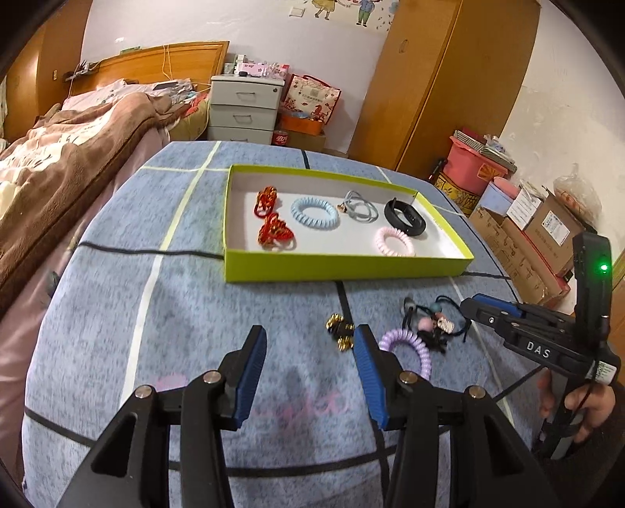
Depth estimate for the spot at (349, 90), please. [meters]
Roughly 1.38 meters from the viewpoint.
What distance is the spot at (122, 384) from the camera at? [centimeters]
About 10 centimeters.
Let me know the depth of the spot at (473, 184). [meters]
Maybe 0.90 meters.
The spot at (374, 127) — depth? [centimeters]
Its depth is about 128 centimeters.
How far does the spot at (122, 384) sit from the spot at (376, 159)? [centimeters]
Roughly 145 centimeters in a straight line.
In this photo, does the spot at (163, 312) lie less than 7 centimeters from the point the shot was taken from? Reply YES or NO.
NO
